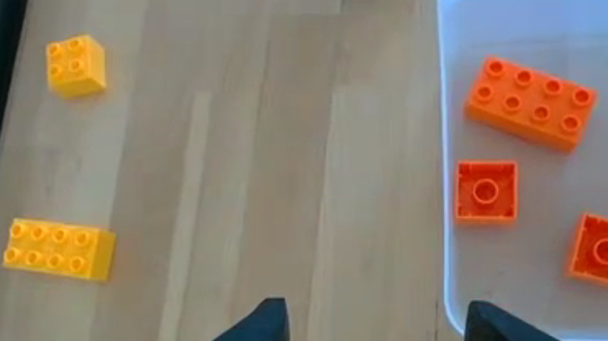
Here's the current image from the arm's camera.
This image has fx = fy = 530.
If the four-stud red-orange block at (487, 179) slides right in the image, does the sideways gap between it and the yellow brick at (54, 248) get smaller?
no
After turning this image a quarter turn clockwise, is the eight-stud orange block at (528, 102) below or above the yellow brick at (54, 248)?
below
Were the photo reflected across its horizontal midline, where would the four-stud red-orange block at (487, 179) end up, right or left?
right
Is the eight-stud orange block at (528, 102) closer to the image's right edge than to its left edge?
yes
